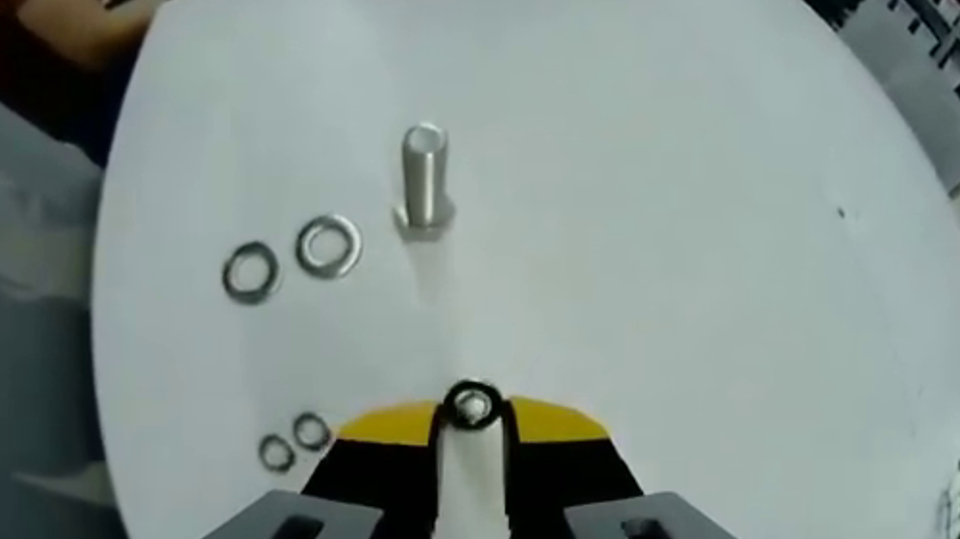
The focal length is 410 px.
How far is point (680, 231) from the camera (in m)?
0.232
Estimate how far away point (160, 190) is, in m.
0.219
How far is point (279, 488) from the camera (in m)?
0.148
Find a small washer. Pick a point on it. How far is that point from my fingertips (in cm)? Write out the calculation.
Where the fingertips would meet: pixel (470, 408), depth ≈ 12.5 cm
Small washer: pixel (331, 223), depth ≈ 21.7 cm
Ahead = object depth - fingertip depth = 21.7 - 12.5 = 9.2 cm
Right of the fingertips ≈ -7.4 cm
Down from the fingertips ≈ -6.1 cm
Distance = sqrt(ahead^2 + right^2 + down^2) = sqrt(9.2^2 + (-7.4)^2 + (-6.1)^2) = 13.3 cm
